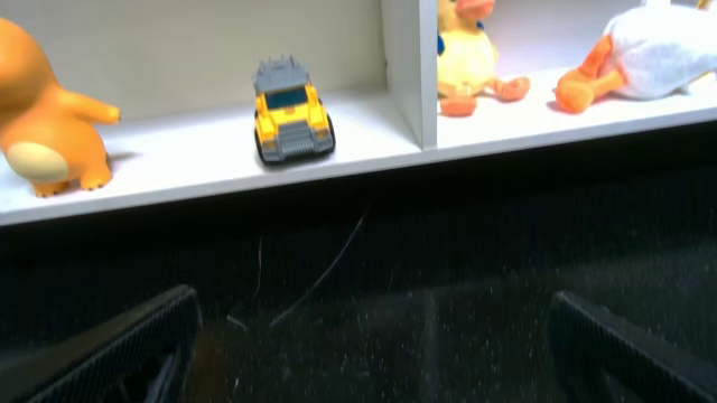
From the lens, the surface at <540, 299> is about 11.2 inches away.
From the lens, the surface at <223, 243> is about 15.4 inches away.
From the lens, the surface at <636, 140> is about 18.7 inches away.
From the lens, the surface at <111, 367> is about 2.7 inches away.
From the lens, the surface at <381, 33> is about 16.5 inches away.
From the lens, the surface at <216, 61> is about 16.6 inches away.
